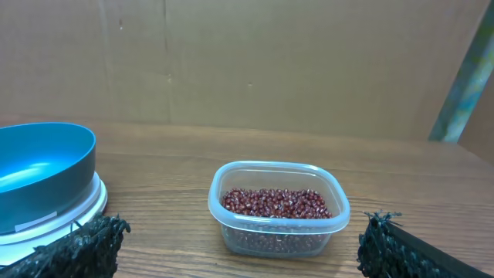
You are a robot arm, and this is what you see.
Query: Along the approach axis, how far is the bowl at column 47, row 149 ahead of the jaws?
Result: 0.241 meters.
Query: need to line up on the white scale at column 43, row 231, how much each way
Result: Left by 0.216 meters, then down by 0.130 meters.
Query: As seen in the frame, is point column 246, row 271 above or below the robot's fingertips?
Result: Below.
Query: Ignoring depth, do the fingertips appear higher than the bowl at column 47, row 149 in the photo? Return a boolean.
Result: False.
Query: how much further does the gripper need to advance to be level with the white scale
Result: 0.126 meters.
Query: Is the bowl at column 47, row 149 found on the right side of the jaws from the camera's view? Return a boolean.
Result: False
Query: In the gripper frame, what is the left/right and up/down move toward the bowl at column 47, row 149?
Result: Left by 0.284 meters, then down by 0.091 meters.
